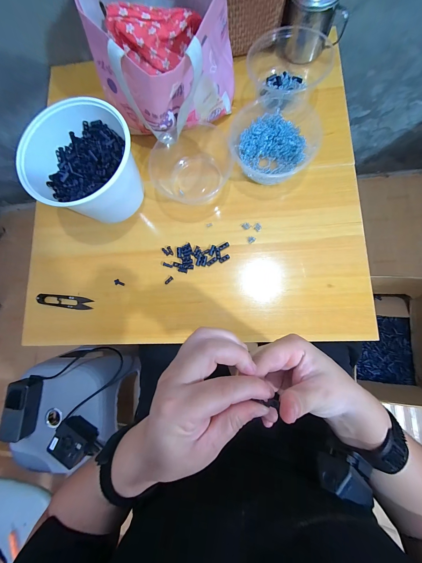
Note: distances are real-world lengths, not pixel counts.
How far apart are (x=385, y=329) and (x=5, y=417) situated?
1.082 m

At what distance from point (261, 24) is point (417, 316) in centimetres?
85.5

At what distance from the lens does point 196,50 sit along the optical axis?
272 mm

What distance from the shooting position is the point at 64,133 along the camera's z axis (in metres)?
0.369

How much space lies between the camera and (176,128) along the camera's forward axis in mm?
375

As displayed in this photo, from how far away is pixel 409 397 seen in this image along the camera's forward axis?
2.320ft

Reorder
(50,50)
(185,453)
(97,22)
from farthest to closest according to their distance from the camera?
(50,50), (97,22), (185,453)

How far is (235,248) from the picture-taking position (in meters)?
0.388

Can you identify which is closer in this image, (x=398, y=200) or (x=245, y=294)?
(x=245, y=294)

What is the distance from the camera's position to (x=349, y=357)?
0.426 meters

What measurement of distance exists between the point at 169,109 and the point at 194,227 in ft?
0.606

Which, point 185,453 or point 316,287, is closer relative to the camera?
point 185,453

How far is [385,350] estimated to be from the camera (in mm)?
730

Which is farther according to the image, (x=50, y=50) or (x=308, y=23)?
(x=50, y=50)

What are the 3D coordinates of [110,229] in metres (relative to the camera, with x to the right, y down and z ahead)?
(-0.185, -0.095, 0.415)

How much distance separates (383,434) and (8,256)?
1.416 metres

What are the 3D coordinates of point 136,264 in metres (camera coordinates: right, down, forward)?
(-0.133, -0.030, 0.402)

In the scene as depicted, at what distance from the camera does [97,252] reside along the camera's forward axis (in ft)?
1.360

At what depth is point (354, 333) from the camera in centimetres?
35.6

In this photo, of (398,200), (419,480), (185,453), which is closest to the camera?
(185,453)

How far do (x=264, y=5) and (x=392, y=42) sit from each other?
29.3cm

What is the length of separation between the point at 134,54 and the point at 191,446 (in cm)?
51.1

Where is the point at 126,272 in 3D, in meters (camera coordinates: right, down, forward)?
(-0.151, -0.015, 0.402)
